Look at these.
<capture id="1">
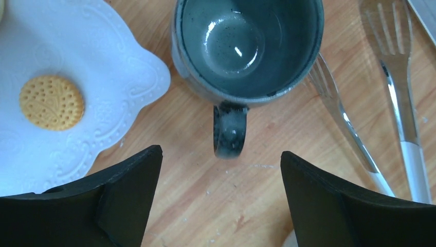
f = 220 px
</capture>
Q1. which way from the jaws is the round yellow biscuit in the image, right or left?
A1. Left

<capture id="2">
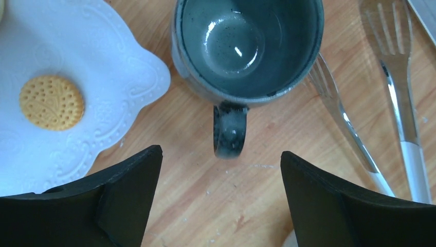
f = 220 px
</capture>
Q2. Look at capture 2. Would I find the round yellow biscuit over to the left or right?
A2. Left

